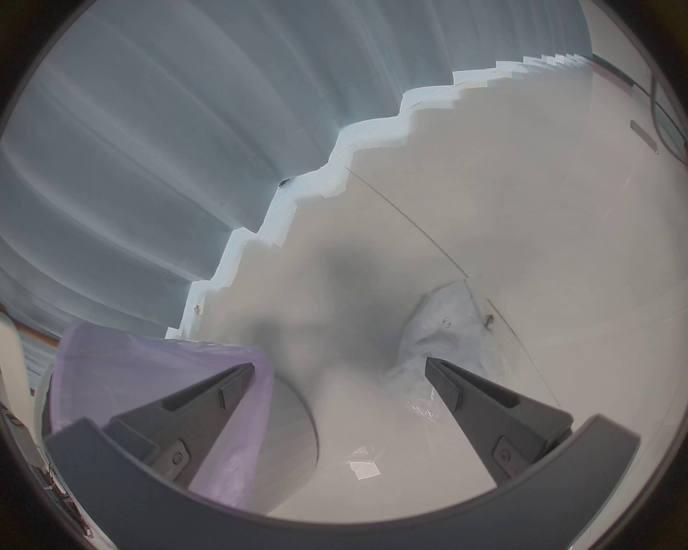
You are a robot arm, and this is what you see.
Question: Is it the case that pixel (318, 106) is closer to the camera than pixel (330, 362)?
Answer: No

Question: So how far away from us is pixel (382, 122) in this picture? Tell me briefly.
Answer: It's roughly 11.8 inches from the lens.

Question: Which of pixel (191, 233) and pixel (337, 252) is the camera farther from? Tell me briefly.
Answer: I'd go with pixel (191, 233).

